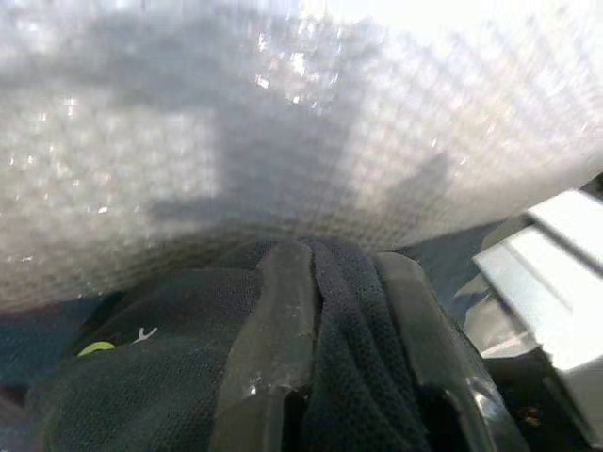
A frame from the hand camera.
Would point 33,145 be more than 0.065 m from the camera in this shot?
Yes
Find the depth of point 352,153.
Approx. 0.151 m
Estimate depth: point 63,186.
Approx. 0.123 m
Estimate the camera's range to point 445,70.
Approx. 0.131 m
